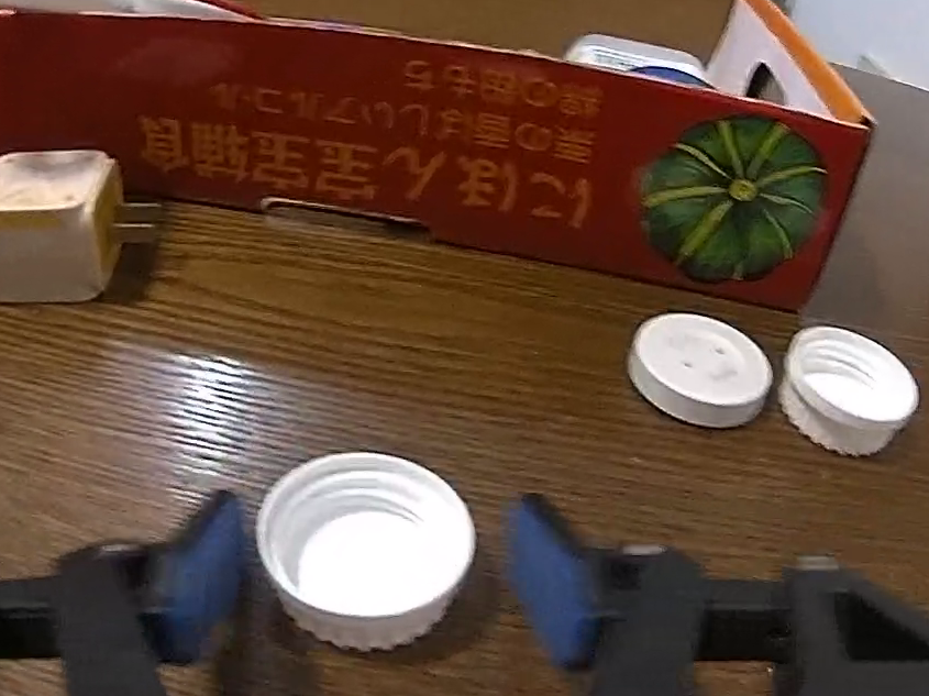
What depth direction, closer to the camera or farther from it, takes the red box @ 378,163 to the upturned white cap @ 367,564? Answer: Closer
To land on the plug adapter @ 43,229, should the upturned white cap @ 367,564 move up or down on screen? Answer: Up
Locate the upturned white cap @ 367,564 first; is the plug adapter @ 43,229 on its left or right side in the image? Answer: Left
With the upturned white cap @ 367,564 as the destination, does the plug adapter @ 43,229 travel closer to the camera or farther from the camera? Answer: Closer
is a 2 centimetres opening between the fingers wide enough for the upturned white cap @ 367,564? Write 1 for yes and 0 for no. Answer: 0
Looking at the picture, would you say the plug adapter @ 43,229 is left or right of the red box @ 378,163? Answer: Left
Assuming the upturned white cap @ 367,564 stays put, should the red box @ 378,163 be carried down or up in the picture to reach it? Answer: Down
